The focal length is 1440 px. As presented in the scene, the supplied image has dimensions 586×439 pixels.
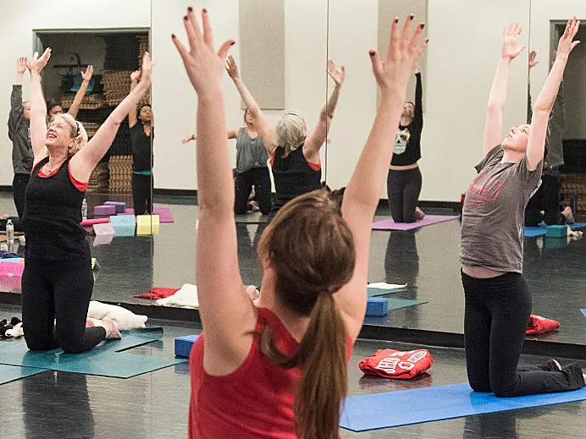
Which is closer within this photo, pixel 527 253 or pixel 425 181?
pixel 425 181

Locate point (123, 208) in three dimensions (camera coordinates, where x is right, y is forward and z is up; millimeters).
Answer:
(-1860, 15767, 121)

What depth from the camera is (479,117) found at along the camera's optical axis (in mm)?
8771

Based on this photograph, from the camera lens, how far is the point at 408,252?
10.3 m

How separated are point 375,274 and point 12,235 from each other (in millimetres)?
4364

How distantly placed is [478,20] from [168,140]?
2.29 meters

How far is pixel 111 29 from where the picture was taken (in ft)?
68.4

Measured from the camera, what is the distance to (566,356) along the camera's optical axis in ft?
25.1

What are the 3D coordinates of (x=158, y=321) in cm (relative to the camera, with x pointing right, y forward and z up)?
(-86, 920, -65)

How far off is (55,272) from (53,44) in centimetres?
1439

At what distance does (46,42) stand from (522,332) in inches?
635

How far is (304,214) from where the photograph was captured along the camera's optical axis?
6.59 feet

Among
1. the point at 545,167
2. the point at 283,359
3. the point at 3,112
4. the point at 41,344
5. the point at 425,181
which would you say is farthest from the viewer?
the point at 3,112

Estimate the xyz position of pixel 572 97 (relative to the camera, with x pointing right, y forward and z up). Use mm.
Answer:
(2507, 12894, 1092)

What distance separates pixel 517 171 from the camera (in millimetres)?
6175

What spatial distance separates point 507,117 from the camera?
7996 millimetres

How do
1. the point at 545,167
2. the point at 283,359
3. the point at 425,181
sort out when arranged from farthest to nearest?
1. the point at 545,167
2. the point at 425,181
3. the point at 283,359

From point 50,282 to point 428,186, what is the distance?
112 inches

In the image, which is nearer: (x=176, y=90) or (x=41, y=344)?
(x=41, y=344)

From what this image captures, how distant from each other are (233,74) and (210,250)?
7.09 m

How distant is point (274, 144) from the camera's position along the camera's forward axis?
8833mm

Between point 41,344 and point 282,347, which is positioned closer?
point 282,347

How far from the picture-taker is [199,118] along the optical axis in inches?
75.3
